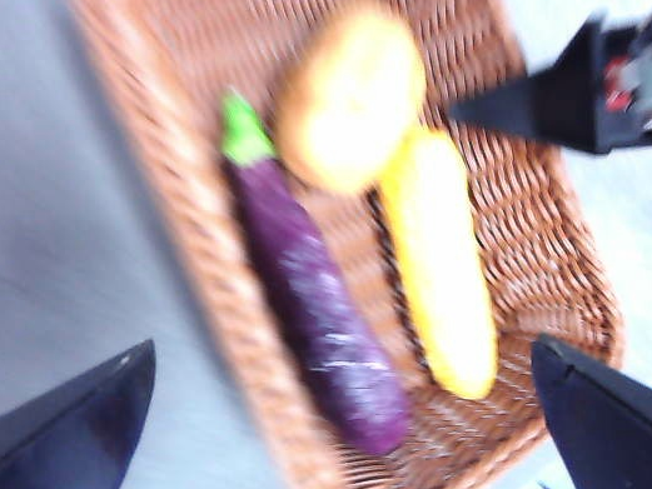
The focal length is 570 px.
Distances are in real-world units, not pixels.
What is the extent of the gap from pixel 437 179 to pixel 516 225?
0.058 metres

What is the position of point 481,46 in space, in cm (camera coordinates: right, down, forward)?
(8.5, -10.9, 31.0)

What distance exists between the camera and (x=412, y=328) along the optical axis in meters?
0.328

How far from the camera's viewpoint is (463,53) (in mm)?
316

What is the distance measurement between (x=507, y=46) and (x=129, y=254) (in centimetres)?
24.9

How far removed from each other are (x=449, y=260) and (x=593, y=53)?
0.121 metres

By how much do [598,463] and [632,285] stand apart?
0.491 meters

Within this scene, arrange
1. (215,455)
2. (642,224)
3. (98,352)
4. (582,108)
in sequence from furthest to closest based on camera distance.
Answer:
(642,224), (98,352), (582,108), (215,455)

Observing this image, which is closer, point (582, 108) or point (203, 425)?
point (582, 108)

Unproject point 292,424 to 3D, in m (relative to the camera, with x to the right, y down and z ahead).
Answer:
(-0.006, 0.033, 0.104)

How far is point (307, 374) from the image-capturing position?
287 millimetres

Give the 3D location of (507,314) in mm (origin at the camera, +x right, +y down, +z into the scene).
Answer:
(109, 42, 338)

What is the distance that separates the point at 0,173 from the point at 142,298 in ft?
0.358

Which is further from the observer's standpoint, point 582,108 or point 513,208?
point 513,208

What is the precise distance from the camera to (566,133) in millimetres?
273

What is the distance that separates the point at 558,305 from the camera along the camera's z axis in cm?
31.8

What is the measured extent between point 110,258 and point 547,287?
0.256 metres

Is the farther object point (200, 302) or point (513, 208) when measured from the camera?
point (200, 302)

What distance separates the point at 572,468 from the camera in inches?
3.82

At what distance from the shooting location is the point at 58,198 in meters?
0.348

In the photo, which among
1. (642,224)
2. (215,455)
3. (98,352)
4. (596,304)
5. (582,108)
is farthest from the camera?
(642,224)

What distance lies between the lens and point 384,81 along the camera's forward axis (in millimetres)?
279

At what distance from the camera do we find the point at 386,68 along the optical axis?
0.281 meters
